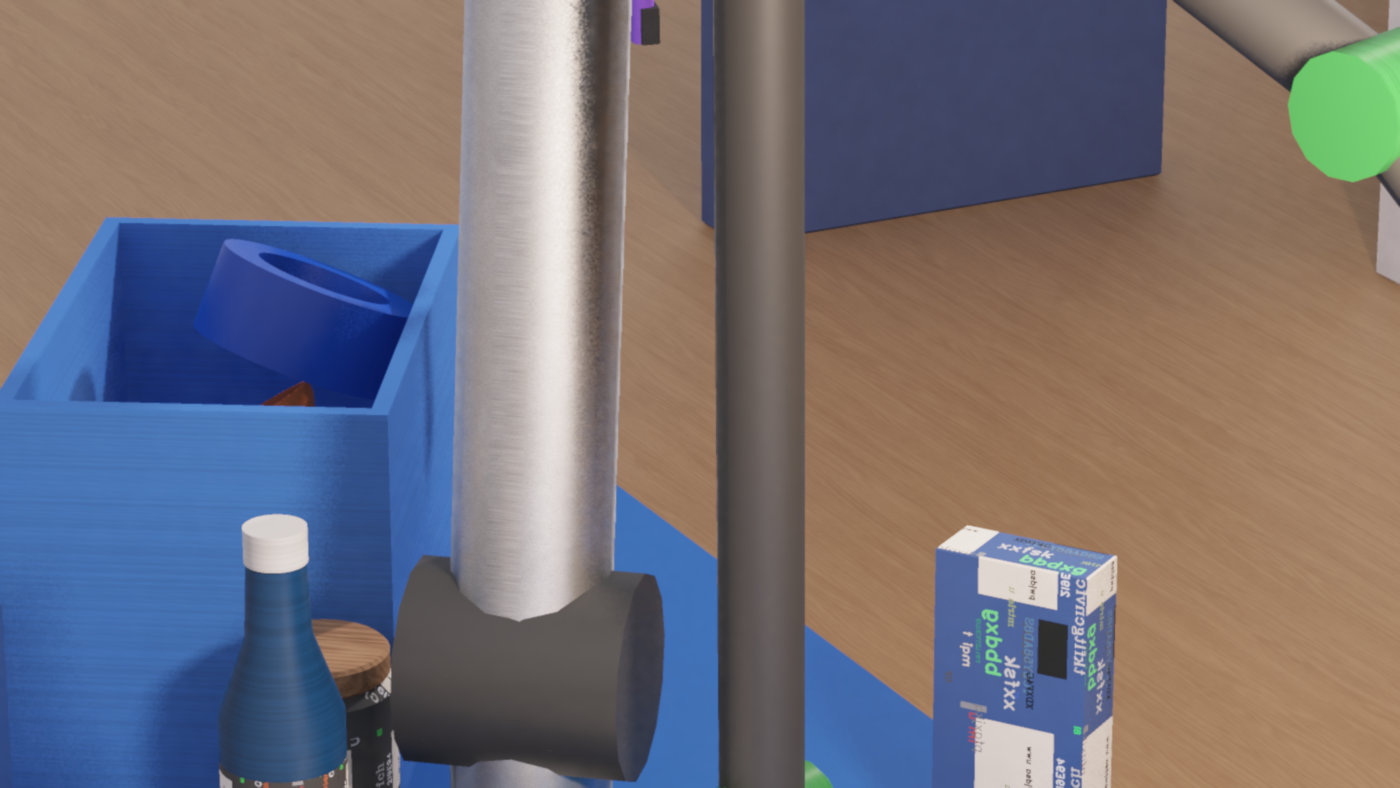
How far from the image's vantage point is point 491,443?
223.4cm

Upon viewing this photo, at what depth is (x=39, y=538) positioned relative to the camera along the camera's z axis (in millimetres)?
2403

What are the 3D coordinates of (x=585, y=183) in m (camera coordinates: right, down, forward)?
(-0.053, -0.098, 2.212)

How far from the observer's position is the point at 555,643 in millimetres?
2238

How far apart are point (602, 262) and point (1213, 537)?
2591 millimetres

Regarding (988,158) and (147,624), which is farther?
(988,158)

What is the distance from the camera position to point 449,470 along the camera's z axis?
2.616 meters

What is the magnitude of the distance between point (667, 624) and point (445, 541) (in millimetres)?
147

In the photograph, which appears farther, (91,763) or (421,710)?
(91,763)

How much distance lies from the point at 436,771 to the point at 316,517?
180mm

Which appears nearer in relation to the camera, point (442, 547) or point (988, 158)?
point (442, 547)

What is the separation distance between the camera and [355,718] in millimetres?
2334

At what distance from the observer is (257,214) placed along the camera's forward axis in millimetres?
5721

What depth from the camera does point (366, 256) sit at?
8.682 feet

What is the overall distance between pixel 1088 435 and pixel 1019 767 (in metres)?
2.682

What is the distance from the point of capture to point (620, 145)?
2.227m

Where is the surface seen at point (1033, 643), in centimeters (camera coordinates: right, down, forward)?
(16.3, 12.2, 232.3)
